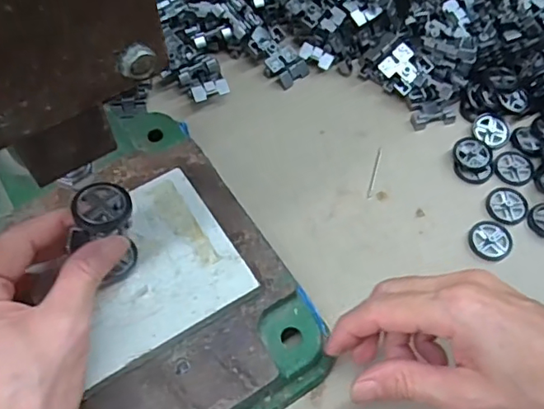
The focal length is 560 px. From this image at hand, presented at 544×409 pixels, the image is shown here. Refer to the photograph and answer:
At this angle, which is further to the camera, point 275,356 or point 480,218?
point 480,218

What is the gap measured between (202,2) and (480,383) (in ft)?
1.148

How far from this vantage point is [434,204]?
1.273 ft

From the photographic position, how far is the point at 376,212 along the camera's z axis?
38.7cm

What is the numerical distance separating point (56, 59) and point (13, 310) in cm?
13.1

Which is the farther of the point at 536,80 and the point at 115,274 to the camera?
the point at 536,80

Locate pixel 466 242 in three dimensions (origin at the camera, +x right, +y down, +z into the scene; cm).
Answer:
(13.1, 2.6, 37.4)

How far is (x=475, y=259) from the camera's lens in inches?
14.54

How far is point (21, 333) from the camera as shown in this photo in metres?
0.236

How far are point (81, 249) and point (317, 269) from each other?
15.5 centimetres

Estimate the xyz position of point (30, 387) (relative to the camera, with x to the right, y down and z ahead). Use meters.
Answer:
(-0.098, 0.074, 0.226)

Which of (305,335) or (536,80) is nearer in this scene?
(305,335)

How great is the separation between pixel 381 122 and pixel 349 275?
13.0 centimetres

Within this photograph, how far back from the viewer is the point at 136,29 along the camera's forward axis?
0.551ft

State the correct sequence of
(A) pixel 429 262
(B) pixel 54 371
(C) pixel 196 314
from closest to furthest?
(B) pixel 54 371, (C) pixel 196 314, (A) pixel 429 262

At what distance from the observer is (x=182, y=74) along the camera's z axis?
426 mm

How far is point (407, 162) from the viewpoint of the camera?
1.329ft

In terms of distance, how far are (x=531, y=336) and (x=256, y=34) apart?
318mm

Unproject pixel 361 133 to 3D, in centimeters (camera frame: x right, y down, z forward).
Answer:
(6.7, -5.4, 42.1)

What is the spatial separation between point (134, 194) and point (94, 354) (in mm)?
96

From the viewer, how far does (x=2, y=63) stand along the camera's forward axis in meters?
0.149

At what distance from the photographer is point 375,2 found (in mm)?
439

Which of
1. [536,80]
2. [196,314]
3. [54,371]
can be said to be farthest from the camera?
[536,80]
